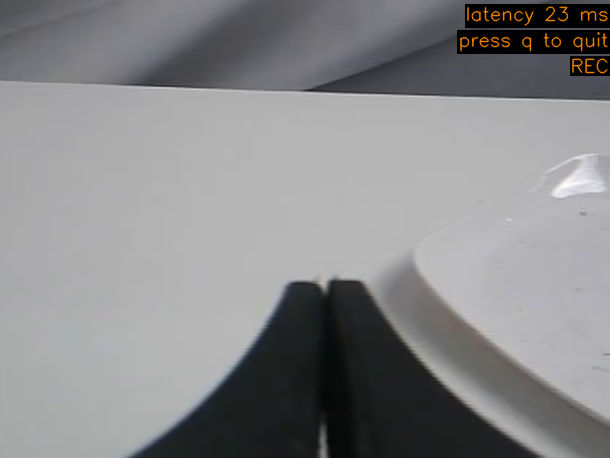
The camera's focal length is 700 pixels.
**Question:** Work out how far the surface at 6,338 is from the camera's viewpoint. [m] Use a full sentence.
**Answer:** Along the camera's viewing axis, the surface at 6,338 is 0.32 m out.

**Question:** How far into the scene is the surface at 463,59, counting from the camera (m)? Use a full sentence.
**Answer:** The camera depth at the surface at 463,59 is 0.69 m.

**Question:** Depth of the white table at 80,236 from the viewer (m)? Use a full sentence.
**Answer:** The white table at 80,236 is at a depth of 0.38 m.

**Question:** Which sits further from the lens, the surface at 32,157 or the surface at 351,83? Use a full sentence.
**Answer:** Between the surface at 351,83 and the surface at 32,157, the more distant from the lens is the surface at 351,83.

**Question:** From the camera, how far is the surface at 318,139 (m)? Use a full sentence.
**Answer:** From the lens, the surface at 318,139 is about 0.49 m away.

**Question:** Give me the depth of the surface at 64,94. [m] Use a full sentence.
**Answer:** Seen from the camera, the surface at 64,94 lies at a depth of 0.53 m.

